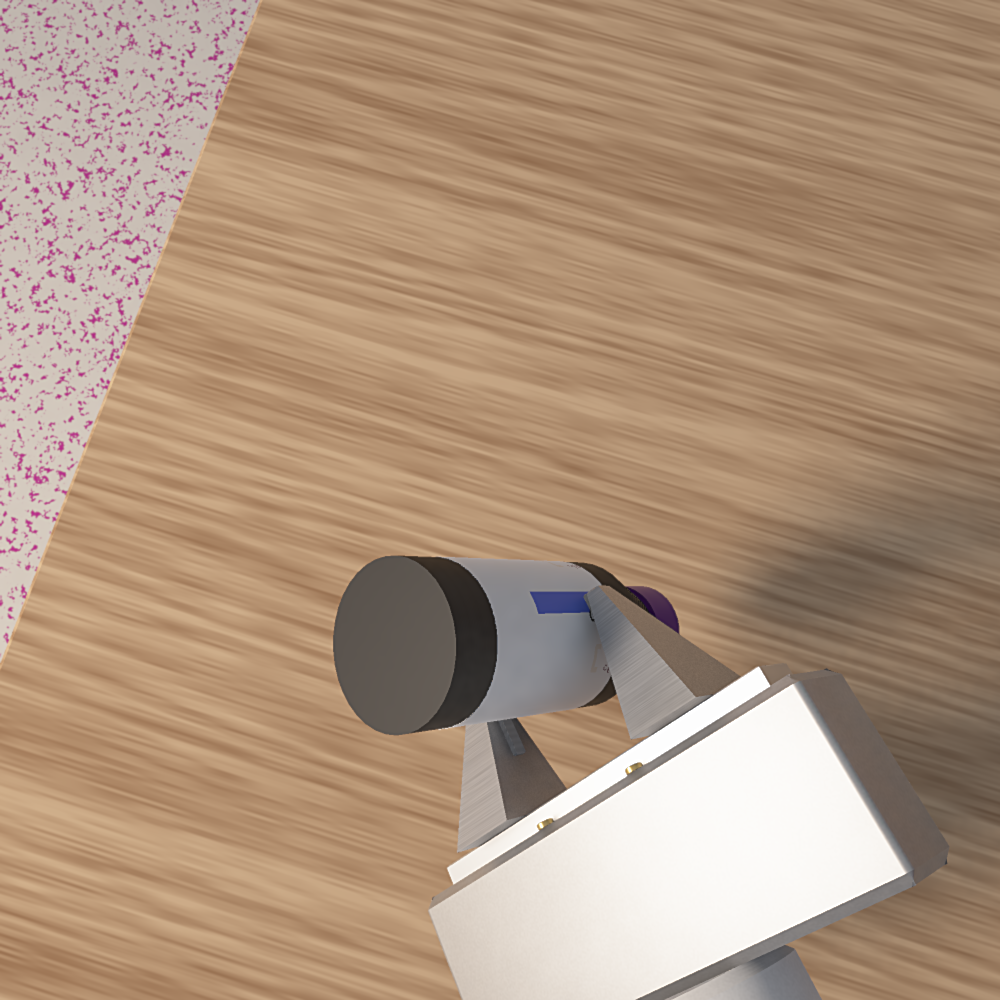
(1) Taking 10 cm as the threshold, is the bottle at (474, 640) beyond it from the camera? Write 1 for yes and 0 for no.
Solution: 1
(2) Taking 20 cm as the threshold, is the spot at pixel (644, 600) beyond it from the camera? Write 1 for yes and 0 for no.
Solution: 1
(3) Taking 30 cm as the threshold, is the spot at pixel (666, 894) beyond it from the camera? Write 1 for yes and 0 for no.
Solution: 0
